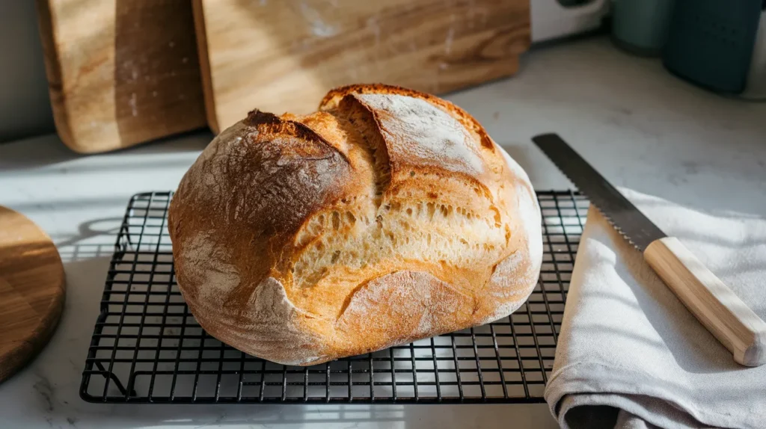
The distance from the camera to the serrated knife blade at [600, 192] is 85 centimeters.
The distance between the lens and the black wire cooling rack is 72 centimeters.
The real-world distance between the point at [478, 219] and the serrated knife blade at [600, 192] is approximately 15 centimeters.
The point at [764, 365] is at a depth of 70 centimeters.
The picture puts the point at [228, 153] at a depth of 75 centimeters.
In this image, the depth of the point at [473, 214] is roughly 74 centimeters.
